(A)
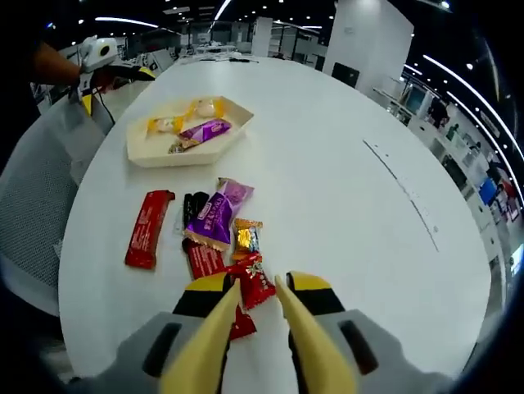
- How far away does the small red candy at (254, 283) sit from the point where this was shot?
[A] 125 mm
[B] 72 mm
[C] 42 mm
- [A] 125 mm
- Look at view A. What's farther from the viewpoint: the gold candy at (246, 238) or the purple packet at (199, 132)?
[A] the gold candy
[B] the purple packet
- [B] the purple packet
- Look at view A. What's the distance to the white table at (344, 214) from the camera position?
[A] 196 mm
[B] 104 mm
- [A] 196 mm
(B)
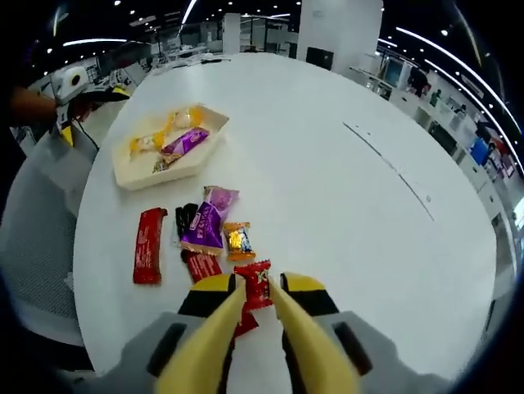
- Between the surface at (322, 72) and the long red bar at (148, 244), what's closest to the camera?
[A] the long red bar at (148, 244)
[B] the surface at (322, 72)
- [A] the long red bar at (148, 244)
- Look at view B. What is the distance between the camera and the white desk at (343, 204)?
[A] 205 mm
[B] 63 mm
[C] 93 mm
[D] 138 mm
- [A] 205 mm
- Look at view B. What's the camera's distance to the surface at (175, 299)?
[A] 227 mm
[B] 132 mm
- [B] 132 mm
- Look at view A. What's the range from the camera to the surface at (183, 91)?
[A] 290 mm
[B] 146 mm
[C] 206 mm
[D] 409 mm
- [D] 409 mm
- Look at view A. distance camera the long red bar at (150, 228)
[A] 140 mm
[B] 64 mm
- [A] 140 mm
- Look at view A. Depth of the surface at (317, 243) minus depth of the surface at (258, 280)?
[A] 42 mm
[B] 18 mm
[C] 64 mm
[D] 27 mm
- [A] 42 mm
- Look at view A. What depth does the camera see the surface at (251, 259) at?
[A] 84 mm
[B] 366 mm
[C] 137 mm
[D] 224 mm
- [C] 137 mm
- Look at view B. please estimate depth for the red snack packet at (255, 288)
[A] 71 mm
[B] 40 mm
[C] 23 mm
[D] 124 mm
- [D] 124 mm
